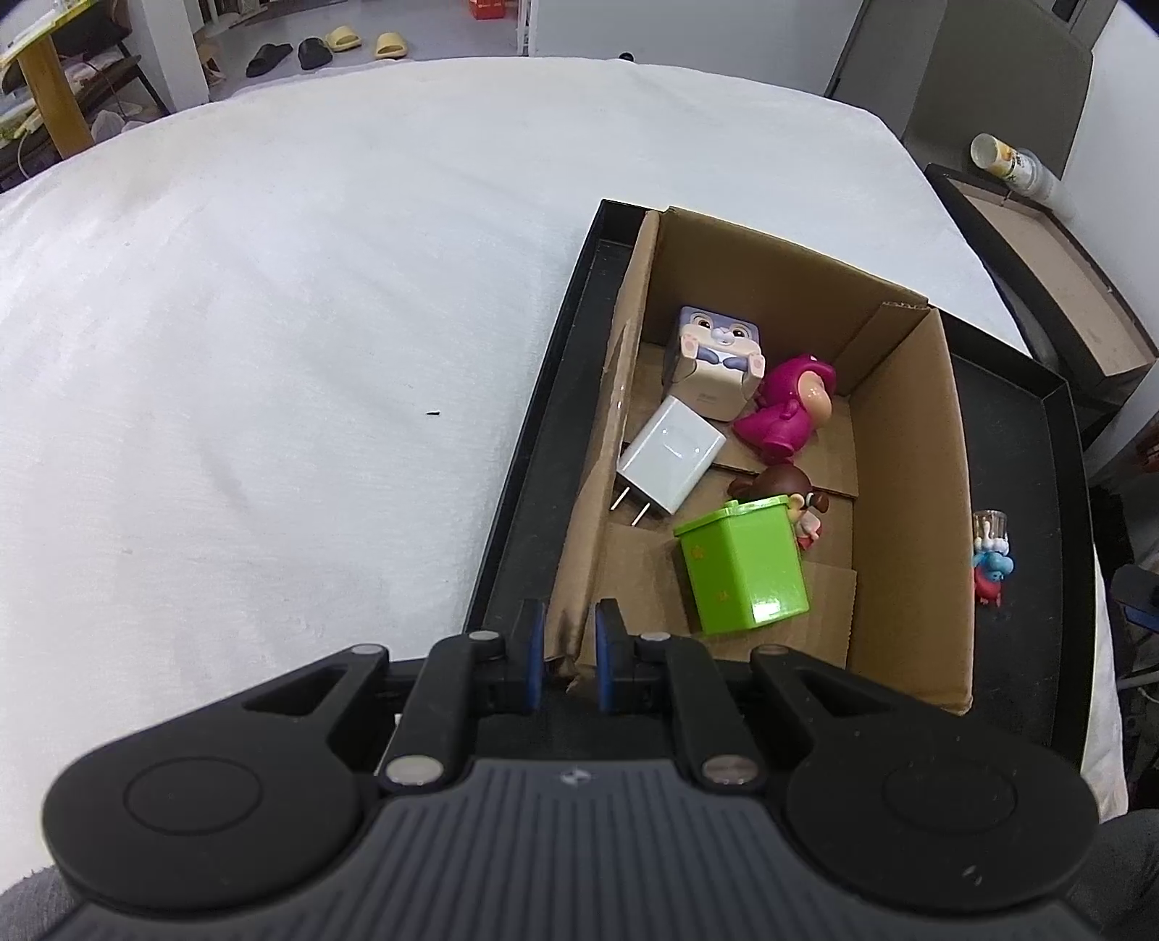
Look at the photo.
[request] Can you estimate how wide the white charger actually is?
A: 8 cm
B: 4 cm
[reply] B
[request] Checking: how far is the white charger from my camera right now?
A: 11 cm
B: 2 cm
C: 5 cm
D: 25 cm
[reply] D
[request] Which has more distance from the camera: the green bin or the purple bunny cube?
A: the green bin
B: the purple bunny cube
[reply] B
[request] From where this photo was taken, how far away is the cardboard box?
A: 34 cm
B: 22 cm
C: 52 cm
[reply] B
